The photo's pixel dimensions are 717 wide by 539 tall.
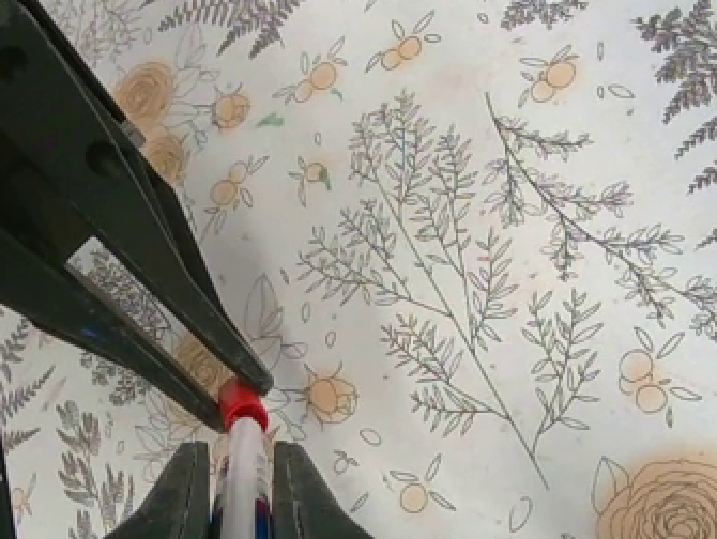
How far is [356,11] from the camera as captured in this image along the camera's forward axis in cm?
35.0

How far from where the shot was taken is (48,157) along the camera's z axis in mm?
194

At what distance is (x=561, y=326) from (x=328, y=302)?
0.082 metres

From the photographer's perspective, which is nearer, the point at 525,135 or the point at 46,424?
the point at 525,135

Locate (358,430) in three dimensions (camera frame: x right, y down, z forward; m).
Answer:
(0.000, 0.054, 0.280)

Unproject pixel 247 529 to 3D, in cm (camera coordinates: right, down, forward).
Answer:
(-1.6, 3.7, 11.7)

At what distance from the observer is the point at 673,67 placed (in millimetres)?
281

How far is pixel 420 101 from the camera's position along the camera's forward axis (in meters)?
0.319

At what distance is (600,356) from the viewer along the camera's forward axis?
10.09 inches

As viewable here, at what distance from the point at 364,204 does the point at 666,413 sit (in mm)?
127

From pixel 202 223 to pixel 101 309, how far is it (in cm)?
13.3

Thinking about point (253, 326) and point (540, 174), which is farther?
point (253, 326)

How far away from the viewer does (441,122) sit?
31.1 centimetres

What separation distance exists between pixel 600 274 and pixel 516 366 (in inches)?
1.46

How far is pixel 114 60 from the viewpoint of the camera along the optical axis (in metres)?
0.409

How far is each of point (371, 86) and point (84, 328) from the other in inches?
6.48

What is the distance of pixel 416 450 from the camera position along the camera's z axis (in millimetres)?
269

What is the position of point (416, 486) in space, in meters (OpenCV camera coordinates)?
(0.018, 0.069, 0.264)

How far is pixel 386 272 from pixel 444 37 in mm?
93

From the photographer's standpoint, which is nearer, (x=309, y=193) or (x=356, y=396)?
(x=356, y=396)

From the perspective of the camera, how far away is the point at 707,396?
24.0cm

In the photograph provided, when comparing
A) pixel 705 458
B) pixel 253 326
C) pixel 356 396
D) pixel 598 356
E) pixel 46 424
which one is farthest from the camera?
pixel 46 424

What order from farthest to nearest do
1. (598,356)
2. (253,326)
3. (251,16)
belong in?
1. (251,16)
2. (253,326)
3. (598,356)
